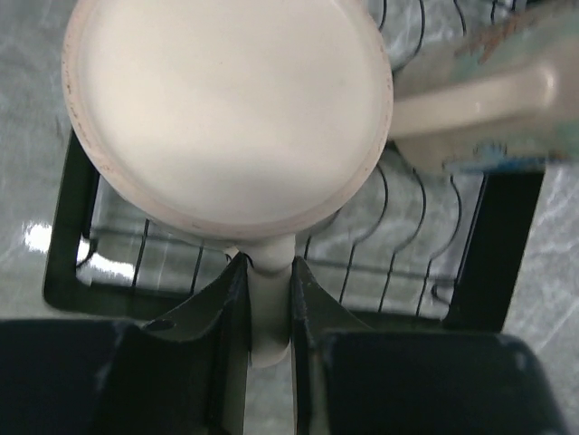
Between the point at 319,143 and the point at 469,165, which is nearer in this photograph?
the point at 319,143

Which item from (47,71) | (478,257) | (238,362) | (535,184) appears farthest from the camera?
(478,257)

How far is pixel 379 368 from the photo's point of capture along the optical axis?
0.105 feet

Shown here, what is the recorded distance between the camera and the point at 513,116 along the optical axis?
161 mm

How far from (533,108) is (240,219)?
0.461 feet

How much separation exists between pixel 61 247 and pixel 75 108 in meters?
0.171

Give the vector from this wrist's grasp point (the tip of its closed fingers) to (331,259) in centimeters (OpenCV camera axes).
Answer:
(4.0, 1.4, 13.2)

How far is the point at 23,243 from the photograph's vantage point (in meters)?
0.221

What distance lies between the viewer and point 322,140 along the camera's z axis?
96 millimetres

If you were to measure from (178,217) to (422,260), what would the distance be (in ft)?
0.853

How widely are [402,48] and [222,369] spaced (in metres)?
0.280

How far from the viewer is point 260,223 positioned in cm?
9.4

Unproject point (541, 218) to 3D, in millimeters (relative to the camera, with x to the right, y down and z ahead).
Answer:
(245, -1, 339)

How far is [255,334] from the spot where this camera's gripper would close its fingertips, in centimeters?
3.6

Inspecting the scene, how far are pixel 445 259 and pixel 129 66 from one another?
29.7cm

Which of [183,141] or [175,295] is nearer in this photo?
[183,141]

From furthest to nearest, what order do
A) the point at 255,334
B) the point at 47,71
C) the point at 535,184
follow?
the point at 535,184 → the point at 47,71 → the point at 255,334

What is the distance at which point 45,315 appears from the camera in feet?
0.755

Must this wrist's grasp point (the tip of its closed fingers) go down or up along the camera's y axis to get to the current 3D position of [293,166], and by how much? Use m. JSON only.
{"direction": "up", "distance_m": 0.032}

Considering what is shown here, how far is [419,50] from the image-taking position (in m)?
0.277

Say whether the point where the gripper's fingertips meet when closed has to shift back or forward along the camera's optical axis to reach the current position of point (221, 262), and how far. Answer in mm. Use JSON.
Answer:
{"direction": "forward", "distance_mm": 108}

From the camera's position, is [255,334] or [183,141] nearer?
[183,141]

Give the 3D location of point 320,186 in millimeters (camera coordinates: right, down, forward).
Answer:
(9, -9, 95)

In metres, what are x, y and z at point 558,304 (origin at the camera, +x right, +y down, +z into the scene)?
(0.278, 0.088, 0.360)

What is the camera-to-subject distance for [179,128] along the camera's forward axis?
0.295ft

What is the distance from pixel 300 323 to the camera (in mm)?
79
